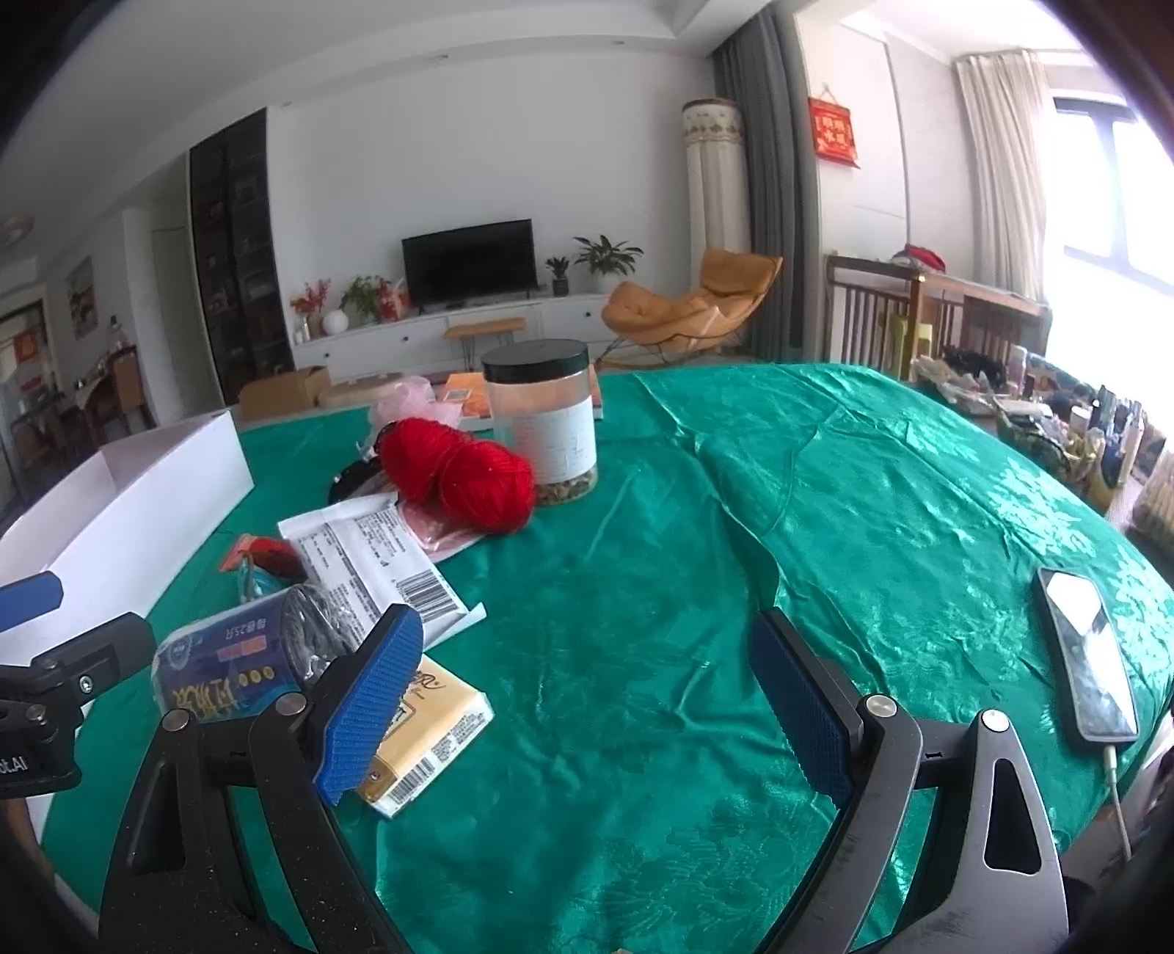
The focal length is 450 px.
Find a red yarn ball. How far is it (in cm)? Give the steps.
Position in the image: (486, 485)
Endpoints: (443, 464), (533, 509)
Apparent size = √((533 − 443)² + (509 − 464)²) = 101 px
Actual size ≈ 6.8 cm
Depth = focal length × actual size / apparent size = 450 × 6.8 / 101 = 30.3 cm
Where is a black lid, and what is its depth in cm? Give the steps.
Position in the image: (548, 359)
Endpoints: (483, 367), (587, 354)
Apparent size = √((587 − 483)² + (367 − 354)²) = 105 px
Actual size ≈ 7.5 cm
Depth = focal length × actual size / apparent size = 450 × 7.5 / 105 = 32.1 cm
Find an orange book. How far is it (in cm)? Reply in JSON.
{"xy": [467, 385], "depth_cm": 57.6}
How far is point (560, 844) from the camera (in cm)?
13.2
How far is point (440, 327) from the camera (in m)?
2.654
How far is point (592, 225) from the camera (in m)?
2.562
